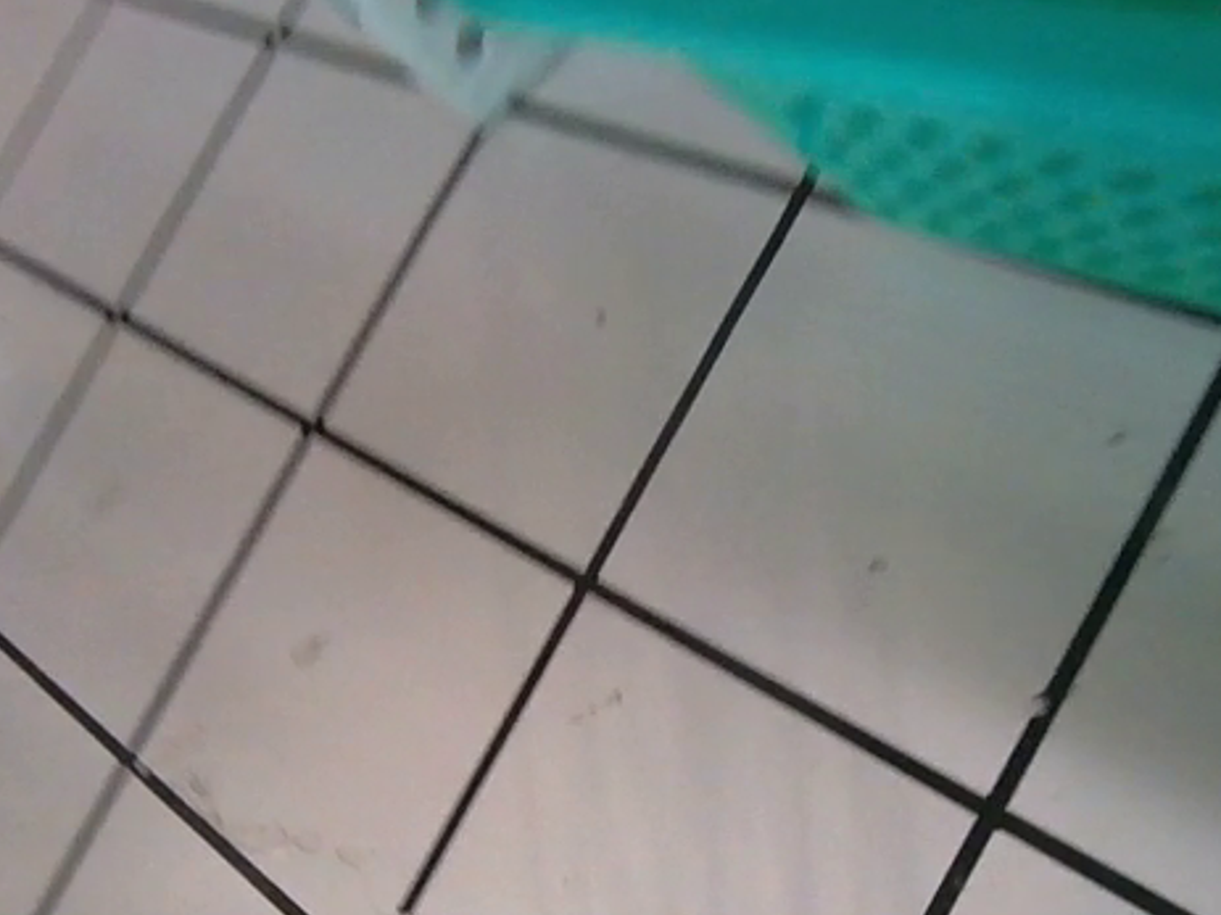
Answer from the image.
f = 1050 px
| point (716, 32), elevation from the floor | 10.5 cm. |
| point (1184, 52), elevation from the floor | 10.6 cm. |
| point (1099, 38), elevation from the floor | 10.6 cm. |
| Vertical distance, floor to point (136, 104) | 0.0 cm. |
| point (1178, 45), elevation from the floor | 10.6 cm. |
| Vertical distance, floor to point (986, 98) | 10.4 cm. |
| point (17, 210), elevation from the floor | 0.0 cm. |
